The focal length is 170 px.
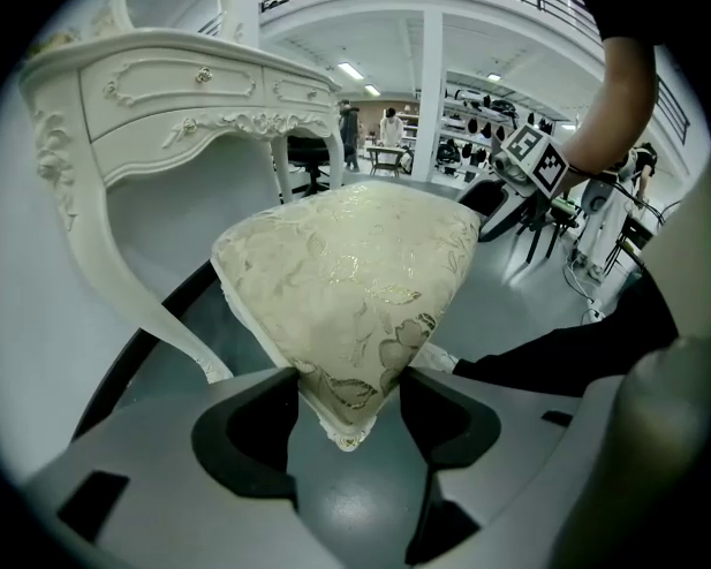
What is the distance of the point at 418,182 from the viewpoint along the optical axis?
2.266m

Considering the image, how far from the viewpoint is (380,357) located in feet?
0.284

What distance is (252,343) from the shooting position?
50.4 cm

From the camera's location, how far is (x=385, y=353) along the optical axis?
0.289 ft

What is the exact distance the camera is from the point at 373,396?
0.078 meters

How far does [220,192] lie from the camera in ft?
2.046

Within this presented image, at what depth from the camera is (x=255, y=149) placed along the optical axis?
27.89 inches

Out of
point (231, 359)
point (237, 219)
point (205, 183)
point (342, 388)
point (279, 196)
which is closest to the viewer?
point (342, 388)

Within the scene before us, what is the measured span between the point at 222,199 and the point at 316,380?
93.5 centimetres

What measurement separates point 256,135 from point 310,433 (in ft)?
2.493

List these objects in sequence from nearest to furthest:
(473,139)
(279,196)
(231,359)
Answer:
(231,359) → (279,196) → (473,139)

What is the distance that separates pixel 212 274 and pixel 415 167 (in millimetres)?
2734

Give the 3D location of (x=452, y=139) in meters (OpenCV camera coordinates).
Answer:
(1.381, -2.051, 1.877)

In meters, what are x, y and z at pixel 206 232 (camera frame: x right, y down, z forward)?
(-0.659, -0.234, 0.618)

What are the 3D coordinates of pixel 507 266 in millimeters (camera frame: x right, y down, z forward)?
(936, -110, 882)

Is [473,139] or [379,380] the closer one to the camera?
[379,380]

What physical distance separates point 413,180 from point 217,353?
293.2 centimetres

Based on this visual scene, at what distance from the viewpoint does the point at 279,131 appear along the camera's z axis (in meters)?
0.375

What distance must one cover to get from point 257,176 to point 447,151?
255.0cm

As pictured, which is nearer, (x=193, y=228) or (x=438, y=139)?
(x=193, y=228)

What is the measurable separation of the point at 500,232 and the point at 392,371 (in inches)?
10.38

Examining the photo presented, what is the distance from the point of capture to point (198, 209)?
0.548m

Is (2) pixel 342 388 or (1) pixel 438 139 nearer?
(2) pixel 342 388
